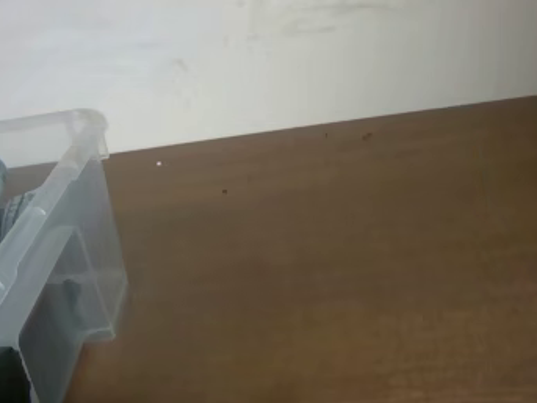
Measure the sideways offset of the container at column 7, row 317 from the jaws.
left by 100 mm
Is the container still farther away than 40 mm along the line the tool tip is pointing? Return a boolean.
true
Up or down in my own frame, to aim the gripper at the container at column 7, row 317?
down
